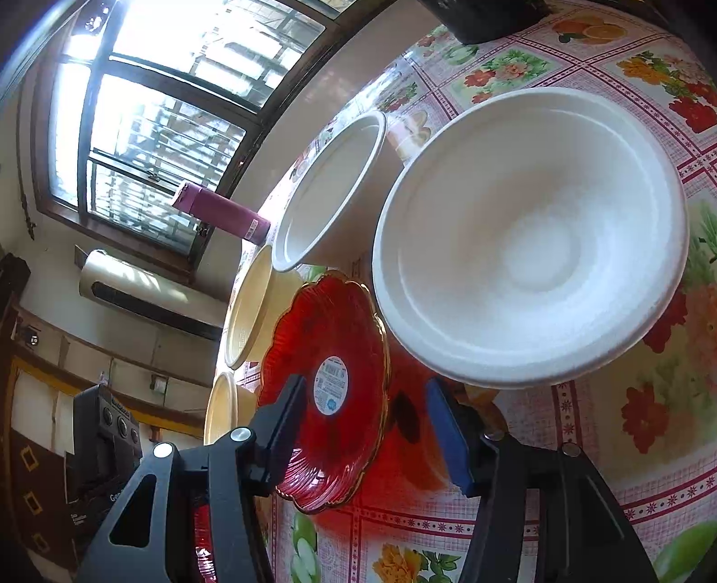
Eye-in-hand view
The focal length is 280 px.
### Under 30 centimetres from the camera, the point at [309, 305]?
Yes.

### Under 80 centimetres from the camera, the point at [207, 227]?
No.

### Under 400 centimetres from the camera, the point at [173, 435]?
Yes.

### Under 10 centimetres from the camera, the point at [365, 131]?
No.

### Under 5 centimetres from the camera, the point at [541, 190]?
No.

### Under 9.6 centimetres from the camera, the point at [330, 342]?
No.

